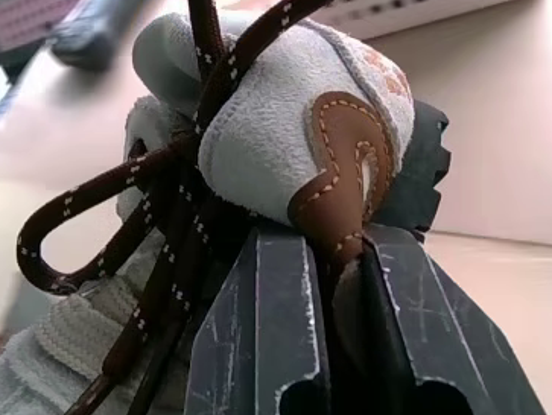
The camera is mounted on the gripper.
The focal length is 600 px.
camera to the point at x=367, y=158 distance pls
About 9.6 centimeters

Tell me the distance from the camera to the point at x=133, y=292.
About 11.7 centimeters

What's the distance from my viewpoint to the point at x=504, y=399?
About 6.1 centimeters

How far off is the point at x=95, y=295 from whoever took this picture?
About 11.9 centimeters

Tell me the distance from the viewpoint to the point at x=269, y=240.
About 8.4 centimeters

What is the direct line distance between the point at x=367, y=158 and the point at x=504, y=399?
About 4.5 centimeters

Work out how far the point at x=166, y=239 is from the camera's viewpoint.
About 10.7 centimeters

